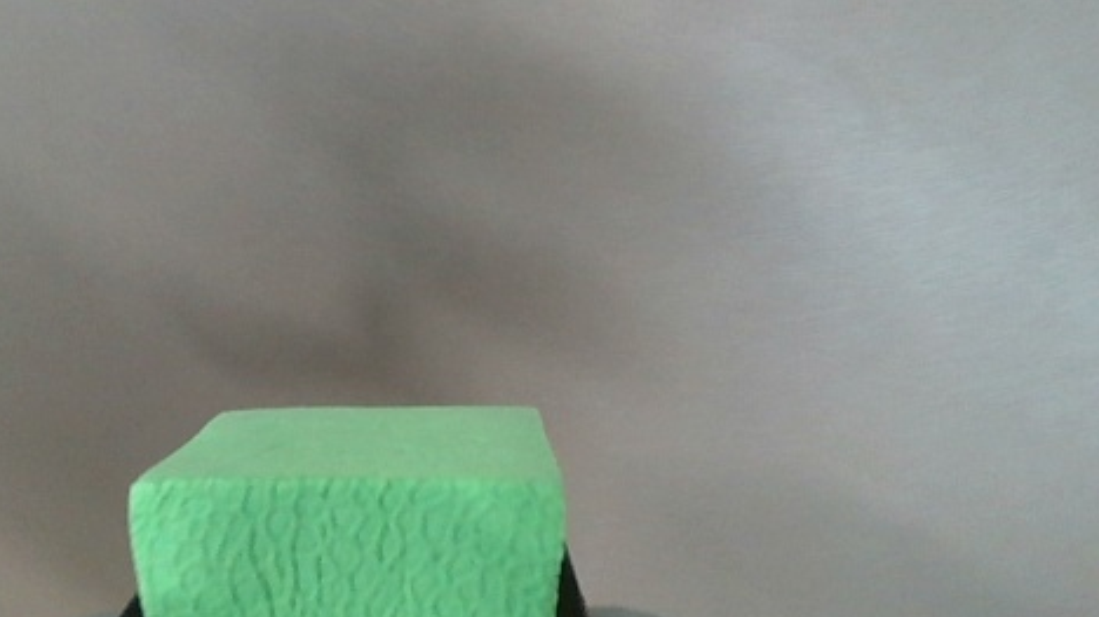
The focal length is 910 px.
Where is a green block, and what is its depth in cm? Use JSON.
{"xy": [348, 564], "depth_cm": 11.8}
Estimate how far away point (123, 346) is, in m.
0.331
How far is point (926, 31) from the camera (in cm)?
25.4
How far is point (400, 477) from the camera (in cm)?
11.8
